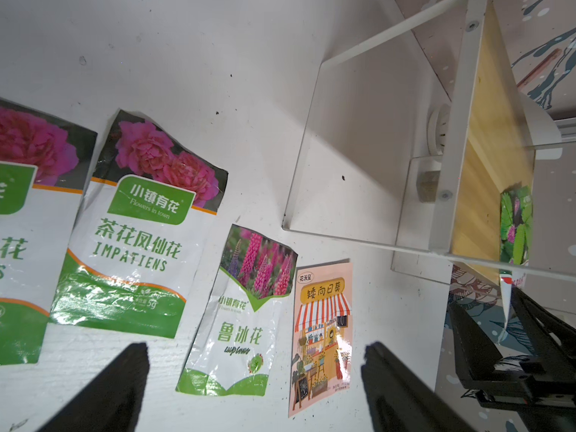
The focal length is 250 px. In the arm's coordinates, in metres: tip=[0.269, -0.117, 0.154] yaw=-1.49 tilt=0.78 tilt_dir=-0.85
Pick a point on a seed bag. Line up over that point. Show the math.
Seed bag: at (155, 190)
Where the gripper would land: (147, 270)
Error right in the image ≈ 0.006 m
Error up in the image ≈ 0.060 m
Image right, in the arm's axes = (cos(yaw), sin(yaw)) = (cos(-1.49), sin(-1.49)) = (0.081, -0.997)
Image up, in the arm's axes = (-sin(yaw), cos(yaw)) = (0.997, 0.081)
Move = error right × image right + error up × image up = 0.006 × (0.081, -0.997) + 0.060 × (0.997, 0.081) = (0.060, -0.001) m
Goal = tip + move = (0.269, -0.117) + (0.060, -0.001) = (0.329, -0.118) m
Distance to move = √(0.060² + (-0.001)²) = 0.060 m
Already lined up (within 0.02 m)? 0.060 ≥ 0.02, so no
